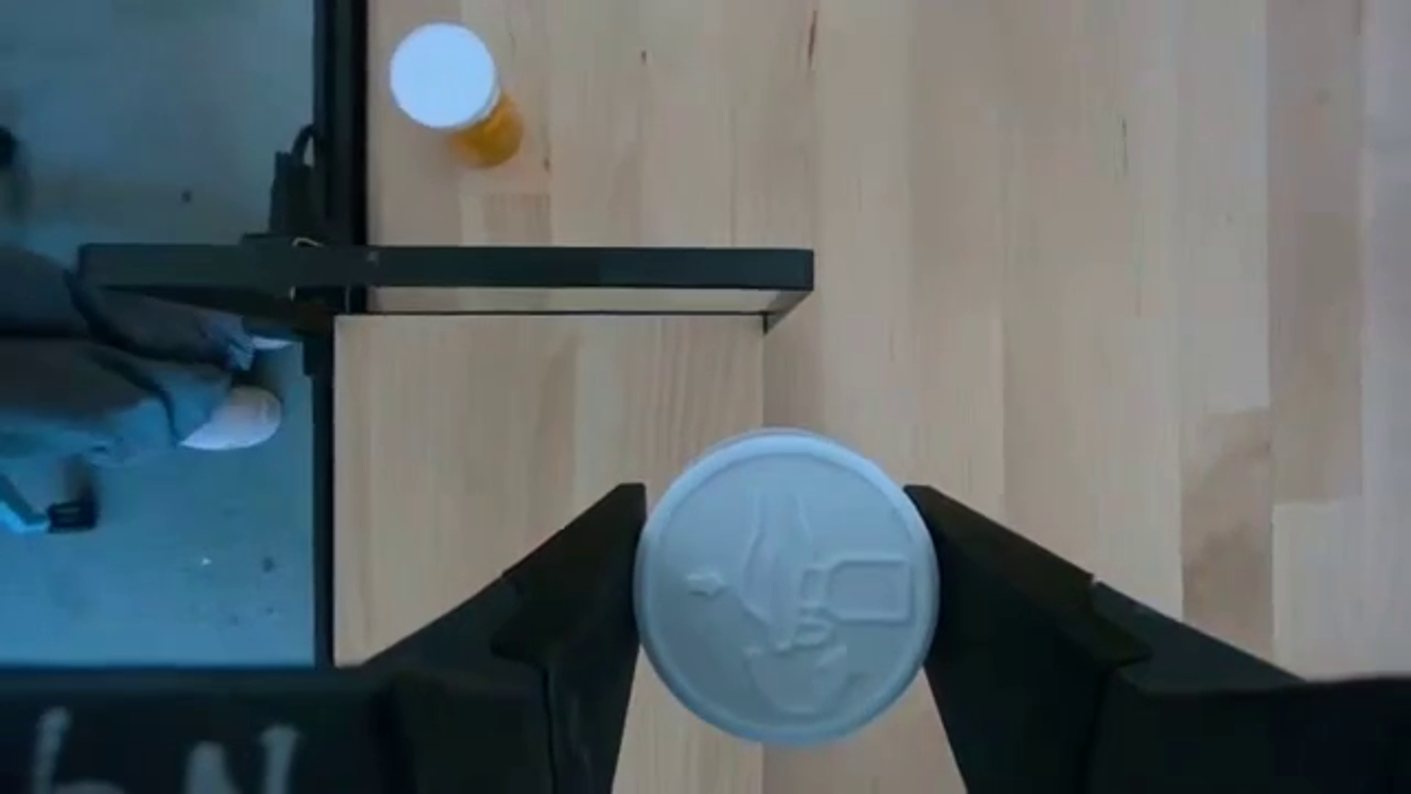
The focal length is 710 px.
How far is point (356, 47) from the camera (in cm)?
37.8
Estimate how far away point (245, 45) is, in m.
1.18
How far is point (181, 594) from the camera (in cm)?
113.1
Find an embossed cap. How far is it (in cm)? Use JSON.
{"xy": [788, 581], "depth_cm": 8.7}
